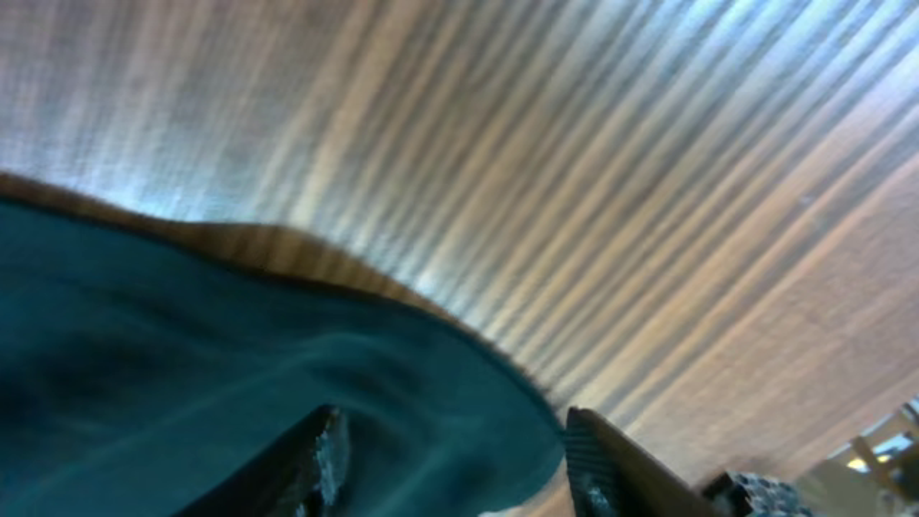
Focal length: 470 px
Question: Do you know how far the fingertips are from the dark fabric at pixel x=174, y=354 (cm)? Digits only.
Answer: 6.7

